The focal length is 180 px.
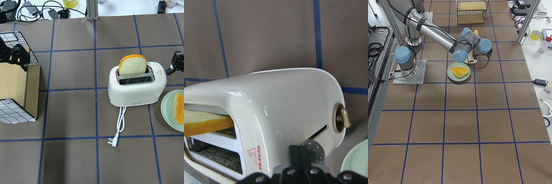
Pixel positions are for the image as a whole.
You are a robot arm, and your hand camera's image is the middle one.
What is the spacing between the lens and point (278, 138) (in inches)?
5.97

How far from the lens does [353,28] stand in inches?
9.22

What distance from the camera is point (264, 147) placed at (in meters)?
0.155

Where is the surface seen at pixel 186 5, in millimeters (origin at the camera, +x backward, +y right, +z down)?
(-471, -232, -224)

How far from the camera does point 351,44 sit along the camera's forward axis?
0.791 feet

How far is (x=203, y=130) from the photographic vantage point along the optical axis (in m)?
0.182

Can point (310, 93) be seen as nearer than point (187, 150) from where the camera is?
Yes

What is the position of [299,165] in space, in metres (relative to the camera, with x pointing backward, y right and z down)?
(-0.123, 0.016, 0.051)

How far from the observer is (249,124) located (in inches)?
6.38

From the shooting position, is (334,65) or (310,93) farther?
(334,65)

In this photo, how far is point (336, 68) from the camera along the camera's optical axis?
0.864 feet

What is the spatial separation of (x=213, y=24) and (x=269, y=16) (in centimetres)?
17.1

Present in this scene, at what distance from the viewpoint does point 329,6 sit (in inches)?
9.71

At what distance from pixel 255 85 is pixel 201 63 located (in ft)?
1.247

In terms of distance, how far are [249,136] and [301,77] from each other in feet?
0.312

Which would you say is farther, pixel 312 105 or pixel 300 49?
pixel 300 49

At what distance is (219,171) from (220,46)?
293 mm
